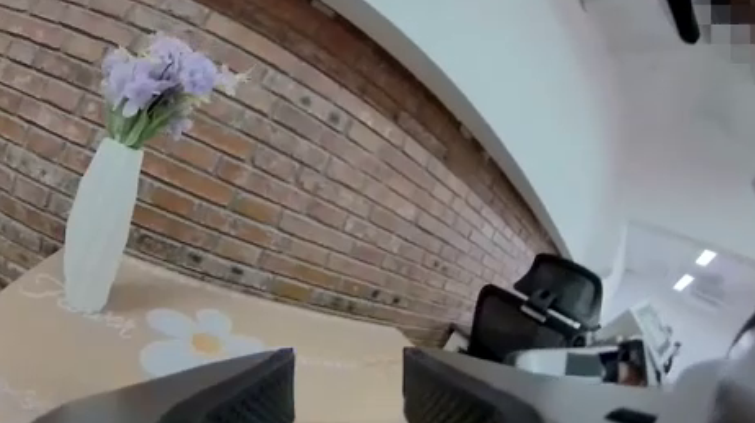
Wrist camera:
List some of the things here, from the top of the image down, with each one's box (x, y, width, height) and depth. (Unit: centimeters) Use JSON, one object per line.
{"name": "purple flower bouquet", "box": [101, 34, 146, 115], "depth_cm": 18.4}
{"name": "black office chair", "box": [467, 253, 136, 110], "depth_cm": 68.3}

